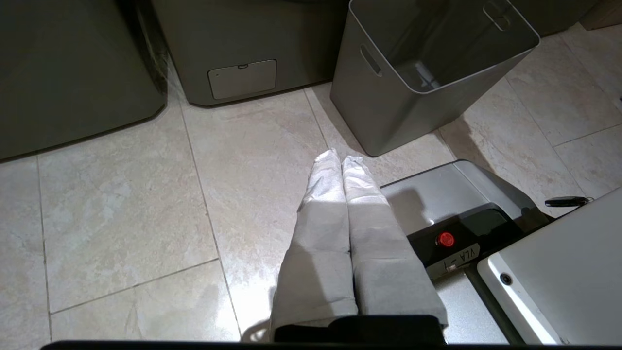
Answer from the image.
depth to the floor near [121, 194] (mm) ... 746
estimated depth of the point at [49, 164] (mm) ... 751
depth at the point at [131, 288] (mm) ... 675
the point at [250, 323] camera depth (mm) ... 679
